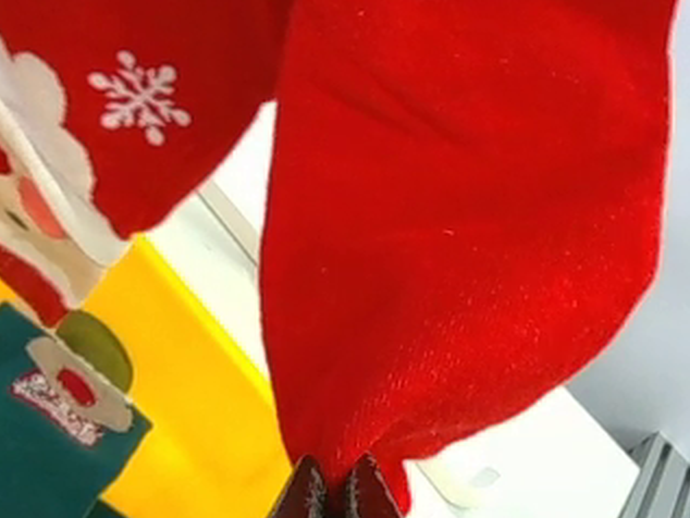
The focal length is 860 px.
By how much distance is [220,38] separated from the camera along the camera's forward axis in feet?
0.706

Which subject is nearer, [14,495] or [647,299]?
[14,495]

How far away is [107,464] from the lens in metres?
0.344

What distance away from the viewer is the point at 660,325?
0.734 meters

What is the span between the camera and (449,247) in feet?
0.493

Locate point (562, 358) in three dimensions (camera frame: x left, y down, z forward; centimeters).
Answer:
(-3.9, 1.8, 15.0)

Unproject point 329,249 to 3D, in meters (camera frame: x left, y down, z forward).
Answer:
(0.003, -0.001, 0.156)

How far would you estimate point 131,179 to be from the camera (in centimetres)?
23.0

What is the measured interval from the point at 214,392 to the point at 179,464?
44 millimetres

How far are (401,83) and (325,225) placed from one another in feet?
0.095

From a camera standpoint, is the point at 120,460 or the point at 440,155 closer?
the point at 440,155

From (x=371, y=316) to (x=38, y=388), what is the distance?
24.7 centimetres

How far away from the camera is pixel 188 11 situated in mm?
215

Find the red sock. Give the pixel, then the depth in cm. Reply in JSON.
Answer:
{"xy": [479, 168], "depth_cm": 15.8}

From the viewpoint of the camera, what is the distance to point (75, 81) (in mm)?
222

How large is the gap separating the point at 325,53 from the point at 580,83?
0.048 metres

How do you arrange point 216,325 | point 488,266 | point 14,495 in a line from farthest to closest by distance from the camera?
point 216,325
point 14,495
point 488,266

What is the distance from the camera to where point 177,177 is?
0.229 metres
